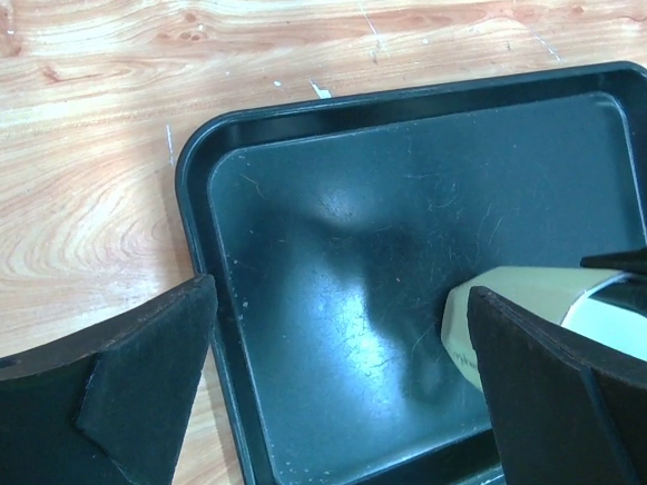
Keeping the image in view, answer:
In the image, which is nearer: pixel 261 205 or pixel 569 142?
pixel 261 205

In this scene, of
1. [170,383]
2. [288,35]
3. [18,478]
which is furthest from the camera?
[288,35]

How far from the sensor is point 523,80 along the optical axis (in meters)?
0.270

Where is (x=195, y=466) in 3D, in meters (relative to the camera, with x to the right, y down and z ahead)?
(-0.071, 0.124, 0.243)

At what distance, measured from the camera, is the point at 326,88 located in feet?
0.859

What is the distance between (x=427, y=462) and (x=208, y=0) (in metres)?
0.306

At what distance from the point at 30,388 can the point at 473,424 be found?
0.282m

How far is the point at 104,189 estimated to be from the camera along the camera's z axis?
23.2 centimetres

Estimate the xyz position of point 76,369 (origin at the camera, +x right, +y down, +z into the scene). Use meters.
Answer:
(-0.042, 0.022, 0.076)

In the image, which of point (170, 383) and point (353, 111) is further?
point (353, 111)

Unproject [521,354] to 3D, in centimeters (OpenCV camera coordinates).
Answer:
(4.8, 2.7, 10.2)

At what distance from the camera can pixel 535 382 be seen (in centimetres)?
9.5

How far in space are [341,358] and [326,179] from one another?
10.8cm

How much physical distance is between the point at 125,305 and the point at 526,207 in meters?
0.261

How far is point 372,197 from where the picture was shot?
0.268m

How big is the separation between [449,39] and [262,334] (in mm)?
224

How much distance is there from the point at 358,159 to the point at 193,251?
112 millimetres

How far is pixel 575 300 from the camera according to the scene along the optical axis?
17.0 centimetres

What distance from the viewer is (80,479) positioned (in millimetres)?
79

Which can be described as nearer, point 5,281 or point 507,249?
point 5,281

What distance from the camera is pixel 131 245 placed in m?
0.235

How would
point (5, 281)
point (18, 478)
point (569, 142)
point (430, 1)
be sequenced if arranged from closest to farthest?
point (18, 478) < point (5, 281) < point (430, 1) < point (569, 142)

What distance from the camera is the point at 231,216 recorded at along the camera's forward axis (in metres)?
0.247
